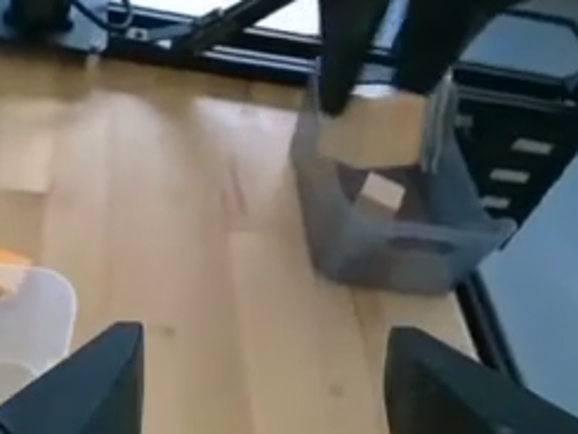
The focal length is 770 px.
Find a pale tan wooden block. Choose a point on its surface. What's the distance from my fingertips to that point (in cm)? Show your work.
Where the fingertips would meet: pixel (262, 360), depth ≈ 11.0 cm
Pale tan wooden block: pixel (369, 137), depth ≈ 31.2 cm
Ahead = object depth - fingertip depth = 31.2 - 11.0 = 20.2 cm
Right of the fingertips ≈ 6.2 cm
Down from the fingertips ≈ -5.5 cm
Straight-line distance = sqrt(ahead^2 + right^2 + down^2) = sqrt(20.2^2 + 6.2^2 + (-5.5)^2) = 21.8 cm
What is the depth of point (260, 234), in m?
0.62
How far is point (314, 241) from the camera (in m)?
0.61
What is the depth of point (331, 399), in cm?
52.5
